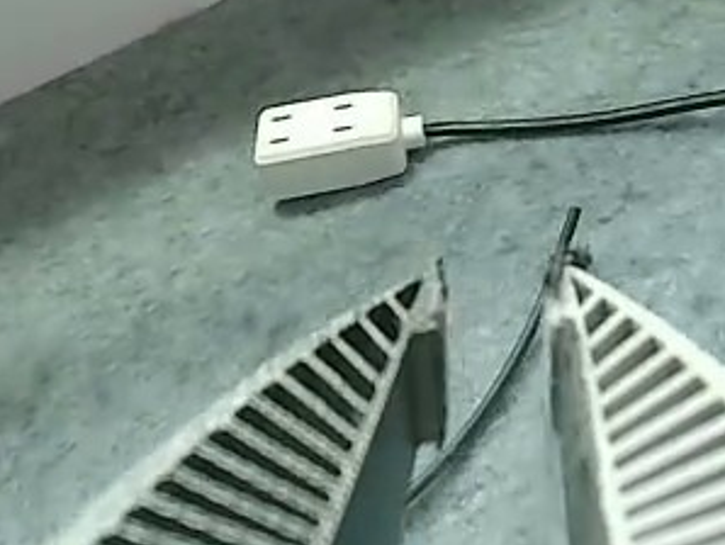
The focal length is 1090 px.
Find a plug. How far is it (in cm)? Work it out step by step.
Pixel: (339, 142)
Opposite edges: (253, 157), (421, 127)
Apparent size = √((421 − 253)² + (157 − 127)²) = 171 px
Actual size ≈ 5.6 cm
Depth = focal length × actual size ÷ apparent size = 1090 × 5.6 ÷ 171 = 35.7 cm
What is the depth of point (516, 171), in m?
0.36
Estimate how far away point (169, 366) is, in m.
0.33
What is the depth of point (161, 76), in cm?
45.8
